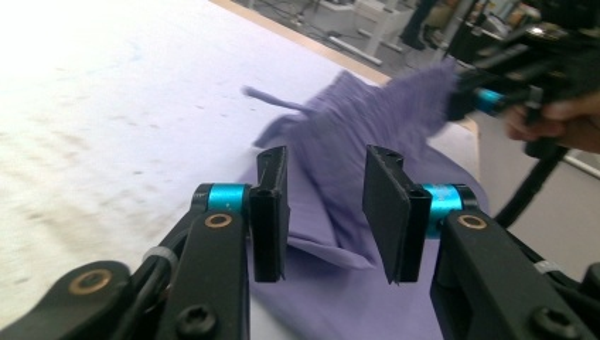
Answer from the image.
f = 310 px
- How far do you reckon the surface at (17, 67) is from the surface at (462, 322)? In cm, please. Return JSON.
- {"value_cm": 28.4}
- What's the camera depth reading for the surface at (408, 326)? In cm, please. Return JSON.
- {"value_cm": 14.7}
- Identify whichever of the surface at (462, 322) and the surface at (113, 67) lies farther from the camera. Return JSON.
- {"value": "surface at (113, 67)"}
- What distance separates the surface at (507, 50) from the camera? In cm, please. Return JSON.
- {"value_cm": 23.4}
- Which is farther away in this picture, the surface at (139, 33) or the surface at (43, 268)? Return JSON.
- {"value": "surface at (139, 33)"}
